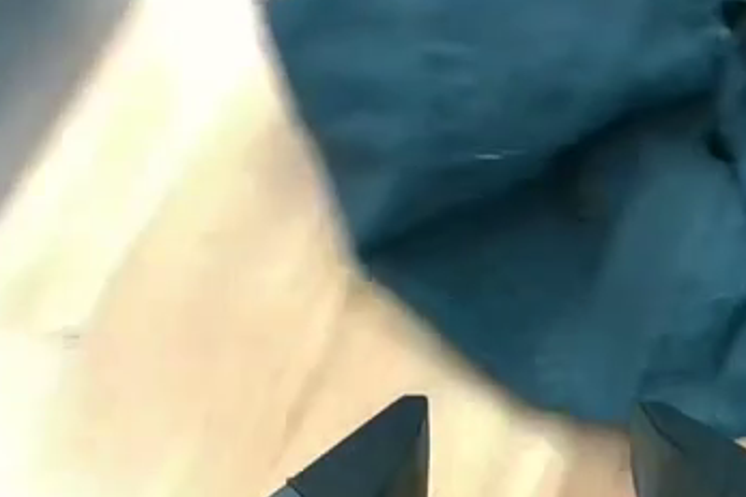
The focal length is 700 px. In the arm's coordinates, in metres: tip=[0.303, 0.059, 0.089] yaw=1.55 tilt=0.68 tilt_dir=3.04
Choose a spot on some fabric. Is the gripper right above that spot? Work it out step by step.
Fabric: at (697, 192)
Spot straight below the gripper: (499, 484)
Offset right in the picture ≈ 0.051 m
Offset up in the picture ≈ 0.073 m
Picture right, in the arm's axes = (cos(yaw), sin(yaw)) = (cos(1.55), sin(1.55)) = (0.021, 1.000)
Picture up, in the arm's axes = (-sin(yaw), cos(yaw)) = (-1.000, 0.021)
Move = offset right × picture right + offset up × picture up = 0.051 × (0.021, 1.000) + 0.073 × (-1.000, 0.021) = (-0.072, 0.053) m
New position = tip + move = (0.303, 0.059) + (-0.072, 0.053) = (0.231, 0.112) m
Distance to move = √((-0.072)² + 0.053²) = 0.089 m
Lined up (within 0.02 m)? 0.089 ≥ 0.02, so no
